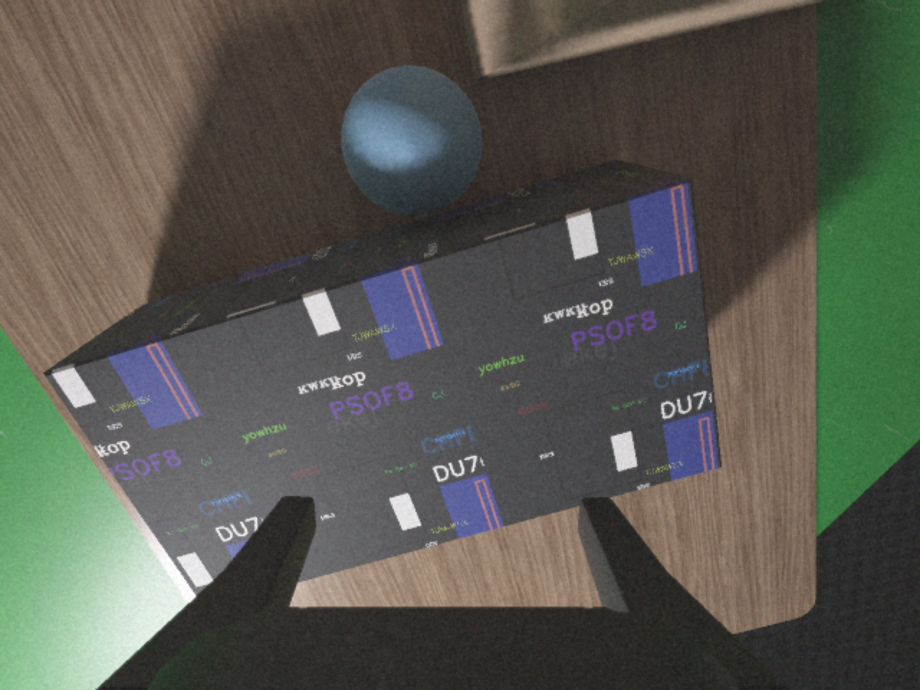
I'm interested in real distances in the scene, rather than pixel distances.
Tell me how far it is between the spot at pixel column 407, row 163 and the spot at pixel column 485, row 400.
roughly 6.6 centimeters
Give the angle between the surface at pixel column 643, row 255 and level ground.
roughly 0 degrees
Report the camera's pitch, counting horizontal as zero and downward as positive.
roughly 66 degrees
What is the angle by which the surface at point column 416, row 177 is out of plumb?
roughly 68 degrees
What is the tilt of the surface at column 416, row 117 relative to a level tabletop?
roughly 23 degrees
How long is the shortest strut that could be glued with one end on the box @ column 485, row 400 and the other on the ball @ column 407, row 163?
roughly 0.4 centimeters
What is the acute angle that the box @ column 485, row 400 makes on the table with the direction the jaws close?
roughly 17 degrees
